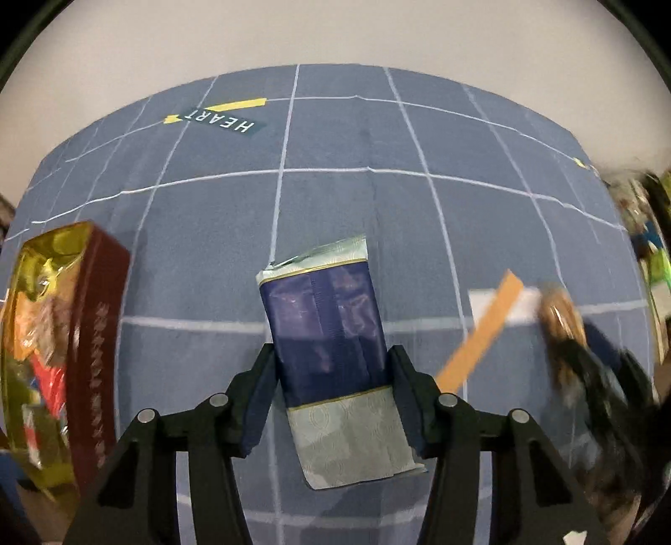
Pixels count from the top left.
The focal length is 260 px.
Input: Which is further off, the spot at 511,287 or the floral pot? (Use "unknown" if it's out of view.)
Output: unknown
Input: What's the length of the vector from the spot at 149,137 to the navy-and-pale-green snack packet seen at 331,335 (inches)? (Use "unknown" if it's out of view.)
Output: 11.5in
